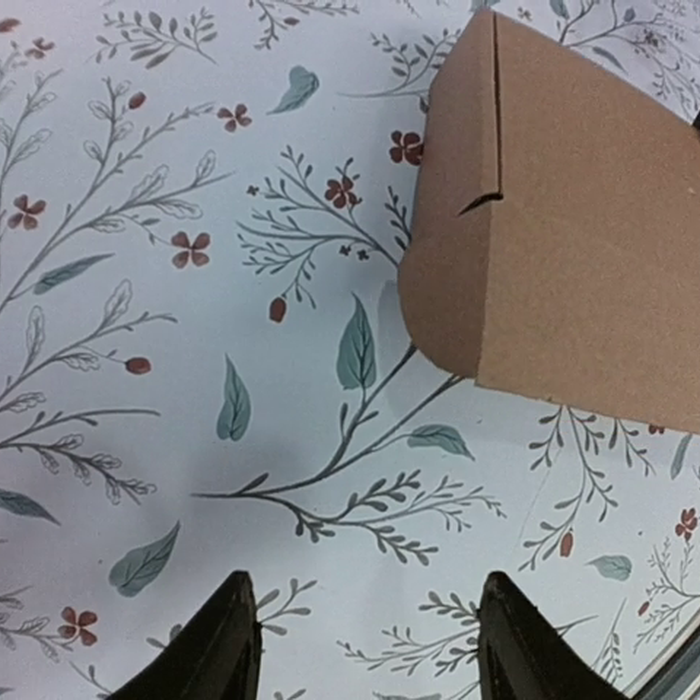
gripper-frame up/down to the box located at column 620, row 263 - 0.051m up
the box lateral displacement from the gripper axis - 0.076m to the right
fingertip plane to the box - 0.073m
